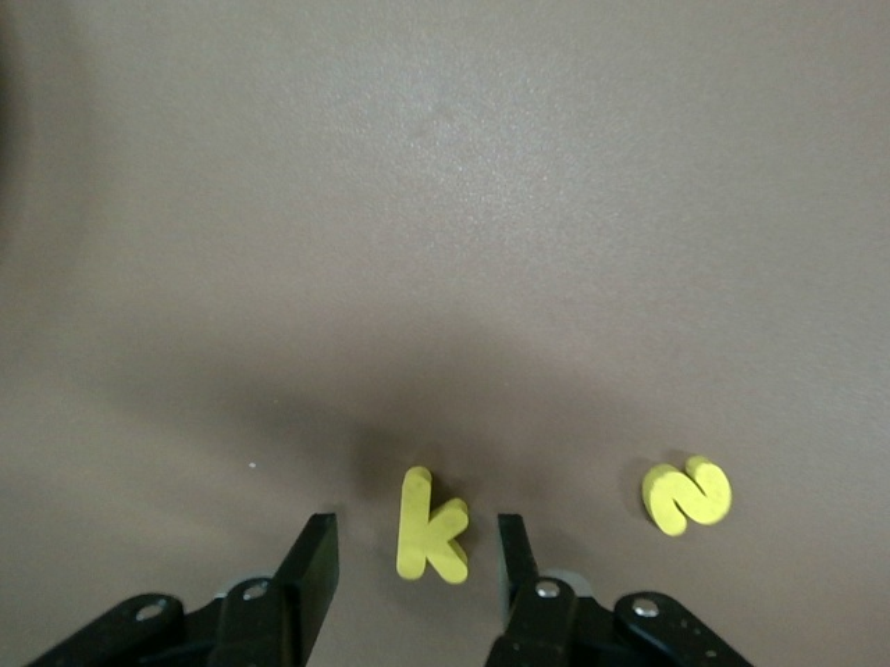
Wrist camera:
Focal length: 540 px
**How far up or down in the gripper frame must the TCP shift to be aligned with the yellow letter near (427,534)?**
Up 0.3 centimetres

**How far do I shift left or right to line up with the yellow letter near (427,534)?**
Right 0.4 centimetres

